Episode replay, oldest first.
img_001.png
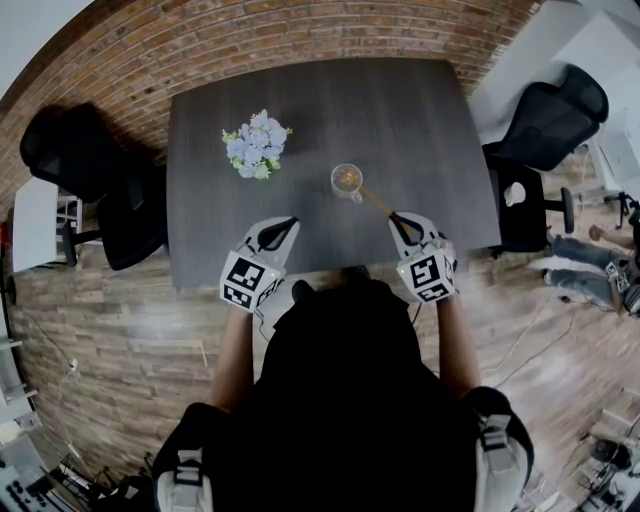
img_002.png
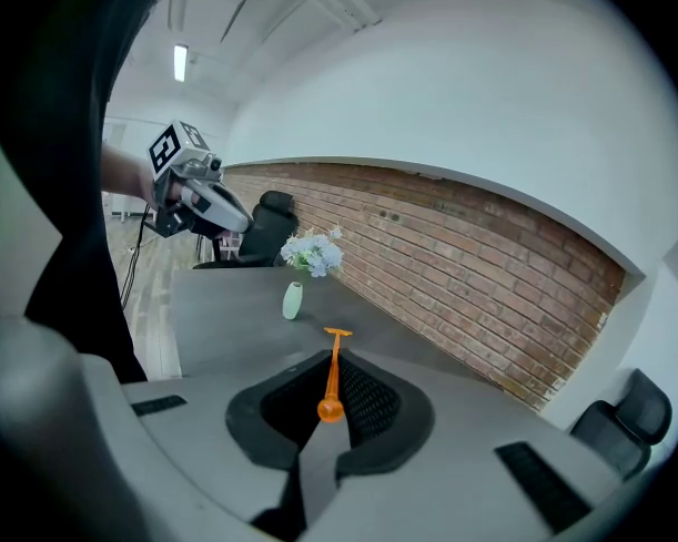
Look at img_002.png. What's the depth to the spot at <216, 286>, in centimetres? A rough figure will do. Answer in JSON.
{"result_cm": 54}
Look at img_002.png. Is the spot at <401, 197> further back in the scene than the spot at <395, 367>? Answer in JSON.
{"result": true}
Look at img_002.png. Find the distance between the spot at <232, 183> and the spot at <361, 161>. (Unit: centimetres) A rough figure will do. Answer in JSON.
{"result_cm": 297}
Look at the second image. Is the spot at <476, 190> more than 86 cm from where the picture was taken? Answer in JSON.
{"result": false}
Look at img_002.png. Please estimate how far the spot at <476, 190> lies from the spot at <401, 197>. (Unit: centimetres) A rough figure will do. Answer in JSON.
{"result_cm": 33}
